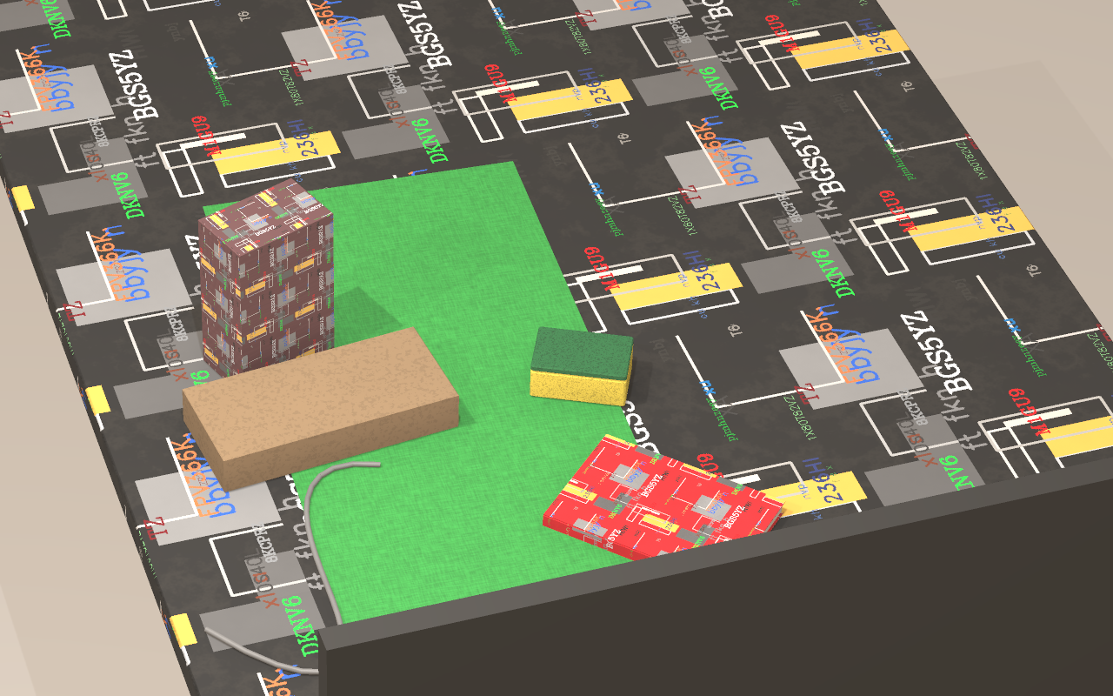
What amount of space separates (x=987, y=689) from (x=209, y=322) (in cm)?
91.0

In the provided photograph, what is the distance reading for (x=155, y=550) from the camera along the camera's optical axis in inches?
121.39

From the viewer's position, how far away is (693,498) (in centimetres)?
313.5

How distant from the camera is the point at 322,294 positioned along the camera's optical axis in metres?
3.226

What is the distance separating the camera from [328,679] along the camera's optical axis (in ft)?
7.797

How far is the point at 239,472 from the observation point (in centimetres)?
313.1

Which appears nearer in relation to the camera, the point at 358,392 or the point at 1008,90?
the point at 358,392

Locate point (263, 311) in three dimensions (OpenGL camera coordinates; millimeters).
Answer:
(-255, 31, -3187)

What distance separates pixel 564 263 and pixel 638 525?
370 millimetres

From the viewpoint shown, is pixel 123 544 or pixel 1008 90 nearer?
pixel 123 544

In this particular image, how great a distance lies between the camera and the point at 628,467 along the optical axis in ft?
10.373

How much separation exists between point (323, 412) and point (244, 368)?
94 mm

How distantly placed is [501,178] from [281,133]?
0.727 feet

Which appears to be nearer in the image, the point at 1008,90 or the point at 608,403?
the point at 608,403

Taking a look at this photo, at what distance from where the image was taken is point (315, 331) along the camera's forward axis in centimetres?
324.7

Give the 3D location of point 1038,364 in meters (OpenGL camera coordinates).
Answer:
(0.435, -0.015, -3.303)

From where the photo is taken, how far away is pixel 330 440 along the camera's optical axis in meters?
3.155

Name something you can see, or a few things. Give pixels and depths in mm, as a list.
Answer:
- sponge (581, 366): 3223 mm
- box (319, 408): 3169 mm
